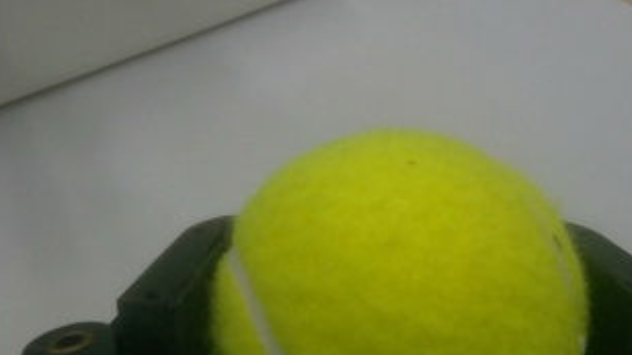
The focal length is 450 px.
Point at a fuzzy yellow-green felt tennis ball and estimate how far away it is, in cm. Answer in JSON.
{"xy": [399, 298], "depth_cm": 6.3}
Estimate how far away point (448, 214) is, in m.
0.066
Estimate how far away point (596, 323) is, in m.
0.078
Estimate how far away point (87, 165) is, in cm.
23.2
